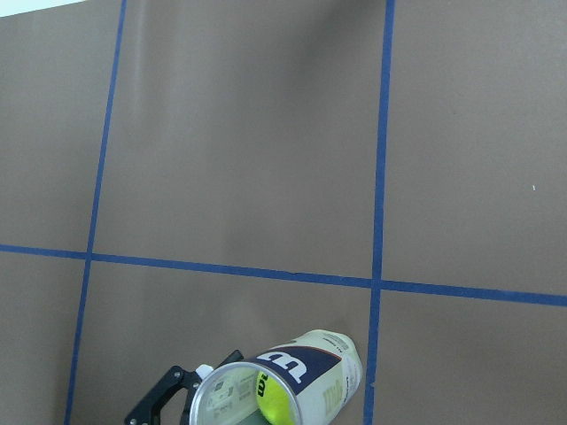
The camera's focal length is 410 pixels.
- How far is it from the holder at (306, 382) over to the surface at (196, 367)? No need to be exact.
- roughly 25 centimeters
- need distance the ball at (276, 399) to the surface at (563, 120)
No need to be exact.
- roughly 38 centimeters
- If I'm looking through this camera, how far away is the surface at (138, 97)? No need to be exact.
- roughly 59 centimeters
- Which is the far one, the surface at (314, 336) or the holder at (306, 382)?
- the surface at (314, 336)
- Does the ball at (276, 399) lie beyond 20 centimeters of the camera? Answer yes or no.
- yes
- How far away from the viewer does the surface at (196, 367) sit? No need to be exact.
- roughly 50 centimeters
